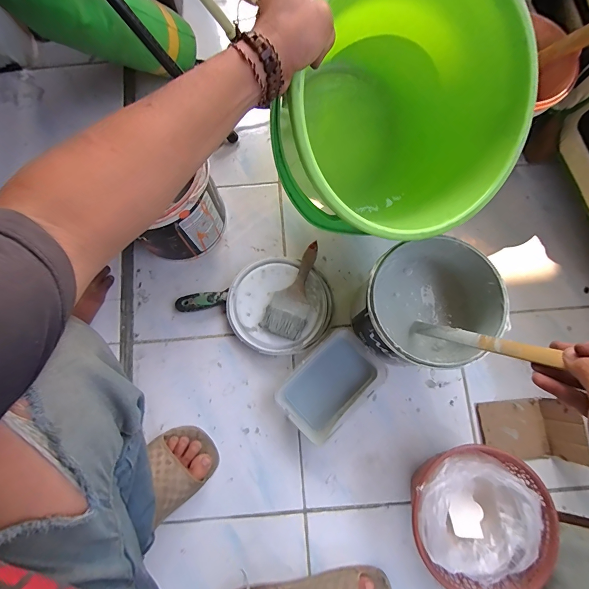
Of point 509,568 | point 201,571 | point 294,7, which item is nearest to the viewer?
point 294,7

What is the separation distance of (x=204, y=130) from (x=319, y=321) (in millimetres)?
391

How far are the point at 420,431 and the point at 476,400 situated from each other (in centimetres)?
11.6

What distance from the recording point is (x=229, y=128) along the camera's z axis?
29.4 centimetres

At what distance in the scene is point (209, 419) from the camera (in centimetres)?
57.6

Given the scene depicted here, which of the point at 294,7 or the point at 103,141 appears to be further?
the point at 294,7

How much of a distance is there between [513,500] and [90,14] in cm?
94.3

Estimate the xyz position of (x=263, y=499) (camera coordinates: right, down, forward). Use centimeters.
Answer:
(-5.3, 34.5, 55.4)

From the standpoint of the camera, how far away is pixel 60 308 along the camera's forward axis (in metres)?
0.21

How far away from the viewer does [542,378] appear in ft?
1.01

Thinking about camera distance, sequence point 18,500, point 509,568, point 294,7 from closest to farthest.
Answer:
1. point 18,500
2. point 294,7
3. point 509,568

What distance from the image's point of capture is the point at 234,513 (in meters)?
0.55

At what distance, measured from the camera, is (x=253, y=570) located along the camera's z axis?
1.746 ft

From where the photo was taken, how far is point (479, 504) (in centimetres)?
49.8

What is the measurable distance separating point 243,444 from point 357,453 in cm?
19.8

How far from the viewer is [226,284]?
62.6 cm

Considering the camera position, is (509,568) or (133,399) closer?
(133,399)

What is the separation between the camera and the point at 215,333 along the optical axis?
23.87 inches

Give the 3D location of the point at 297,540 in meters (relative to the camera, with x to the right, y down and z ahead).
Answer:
(0.005, 0.402, 0.538)

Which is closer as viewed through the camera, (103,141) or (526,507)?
(103,141)

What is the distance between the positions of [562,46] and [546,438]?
25.03 inches

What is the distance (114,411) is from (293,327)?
1.077 ft

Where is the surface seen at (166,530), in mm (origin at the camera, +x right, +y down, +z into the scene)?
(-208, 385, 538)
